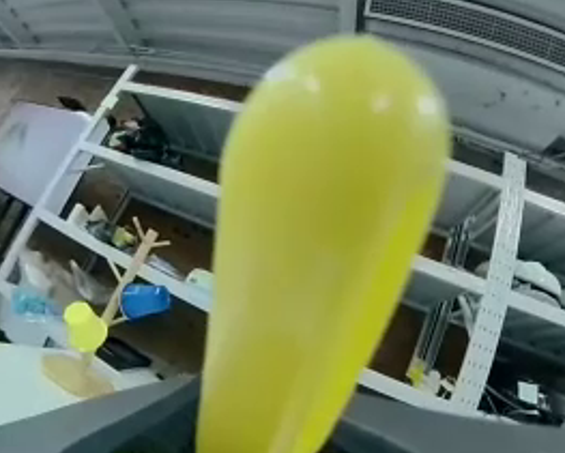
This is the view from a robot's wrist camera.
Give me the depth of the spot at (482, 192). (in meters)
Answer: Depth: 1.30 m.
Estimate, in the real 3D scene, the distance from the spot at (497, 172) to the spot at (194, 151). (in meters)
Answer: 1.98 m or so.
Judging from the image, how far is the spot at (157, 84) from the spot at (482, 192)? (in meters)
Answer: Roughly 2.46 m.
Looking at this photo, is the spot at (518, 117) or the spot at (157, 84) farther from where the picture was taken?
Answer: I think the spot at (157, 84).
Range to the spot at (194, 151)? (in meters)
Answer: That's 2.11 m.
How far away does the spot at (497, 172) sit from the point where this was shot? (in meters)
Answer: Estimated at 1.93 m.
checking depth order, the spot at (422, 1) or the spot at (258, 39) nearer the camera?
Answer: That's the spot at (422, 1).
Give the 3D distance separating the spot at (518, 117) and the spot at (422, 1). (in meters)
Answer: I'd say 0.86 m.
